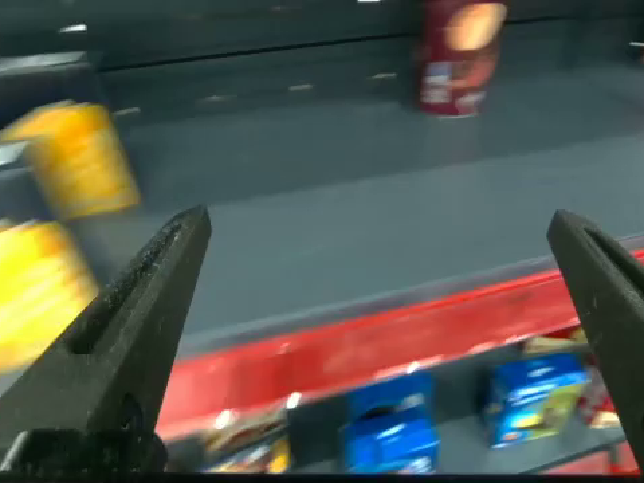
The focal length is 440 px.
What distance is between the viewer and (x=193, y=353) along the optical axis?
0.260 m

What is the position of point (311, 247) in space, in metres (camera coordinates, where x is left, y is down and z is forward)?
(0.007, 0.004, 0.305)

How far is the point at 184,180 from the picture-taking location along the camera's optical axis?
0.372 metres

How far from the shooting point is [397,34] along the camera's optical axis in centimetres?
45.2

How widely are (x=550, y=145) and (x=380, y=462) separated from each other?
0.372 meters

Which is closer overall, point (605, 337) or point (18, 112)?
point (605, 337)

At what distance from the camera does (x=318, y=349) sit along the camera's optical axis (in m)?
0.271

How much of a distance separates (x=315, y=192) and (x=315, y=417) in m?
0.404

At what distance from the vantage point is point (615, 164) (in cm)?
36.4

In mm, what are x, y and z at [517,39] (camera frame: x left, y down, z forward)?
(-214, -221, 472)

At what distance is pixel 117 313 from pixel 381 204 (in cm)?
26.5

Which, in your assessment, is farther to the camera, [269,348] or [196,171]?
[196,171]

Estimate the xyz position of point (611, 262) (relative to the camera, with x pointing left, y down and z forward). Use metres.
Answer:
(-0.067, 0.005, 0.098)

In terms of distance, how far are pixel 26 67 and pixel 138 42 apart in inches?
6.03

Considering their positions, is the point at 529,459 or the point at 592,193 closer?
the point at 592,193

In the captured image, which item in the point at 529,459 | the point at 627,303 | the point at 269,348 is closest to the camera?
the point at 627,303

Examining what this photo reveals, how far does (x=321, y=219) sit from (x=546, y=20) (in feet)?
1.179

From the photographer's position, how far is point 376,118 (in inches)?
17.09

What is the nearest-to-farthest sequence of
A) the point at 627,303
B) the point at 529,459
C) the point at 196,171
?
the point at 627,303 → the point at 196,171 → the point at 529,459

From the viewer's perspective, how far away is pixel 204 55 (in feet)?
1.424

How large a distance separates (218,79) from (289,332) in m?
0.296

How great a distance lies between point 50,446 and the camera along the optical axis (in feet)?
0.209

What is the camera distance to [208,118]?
0.449 metres
